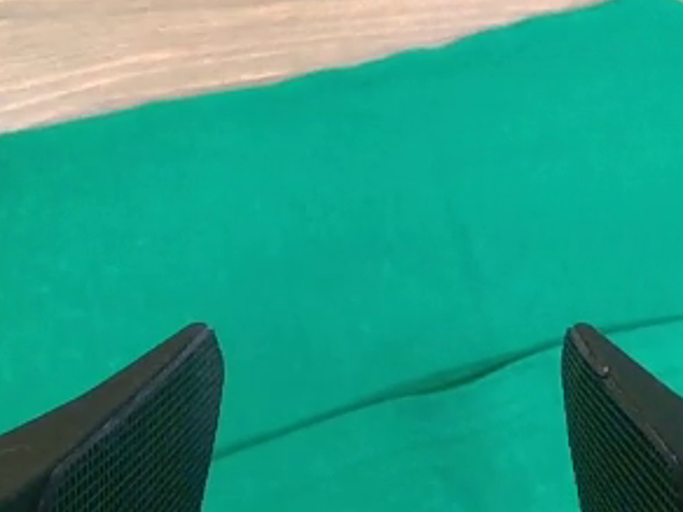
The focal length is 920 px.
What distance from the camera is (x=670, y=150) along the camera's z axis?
13.33 inches

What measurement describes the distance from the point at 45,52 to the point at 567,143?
181mm

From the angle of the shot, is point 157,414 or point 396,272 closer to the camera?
point 157,414

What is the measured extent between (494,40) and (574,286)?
0.09 m

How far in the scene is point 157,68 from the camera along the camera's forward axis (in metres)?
0.30

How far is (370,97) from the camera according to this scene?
31.7 cm

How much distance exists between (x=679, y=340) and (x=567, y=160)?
8.1 cm

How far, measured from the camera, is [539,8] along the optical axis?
331 mm

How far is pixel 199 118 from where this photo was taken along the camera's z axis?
307 millimetres

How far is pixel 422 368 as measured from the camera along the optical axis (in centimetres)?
31.9

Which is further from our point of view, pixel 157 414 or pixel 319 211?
pixel 319 211

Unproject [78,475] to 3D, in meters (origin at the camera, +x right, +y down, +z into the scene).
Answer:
(-0.026, 0.022, 0.096)

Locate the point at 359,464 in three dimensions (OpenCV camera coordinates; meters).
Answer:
(0.007, 0.071, 0.313)

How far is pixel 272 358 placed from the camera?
309 millimetres

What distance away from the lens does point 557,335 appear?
0.33 m

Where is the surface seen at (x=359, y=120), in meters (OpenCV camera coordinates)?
(0.007, -0.047, 0.316)

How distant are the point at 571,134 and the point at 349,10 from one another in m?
0.09

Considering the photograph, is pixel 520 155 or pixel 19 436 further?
pixel 520 155

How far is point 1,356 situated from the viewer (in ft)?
0.96

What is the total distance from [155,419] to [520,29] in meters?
0.25

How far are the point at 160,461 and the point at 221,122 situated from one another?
198 mm
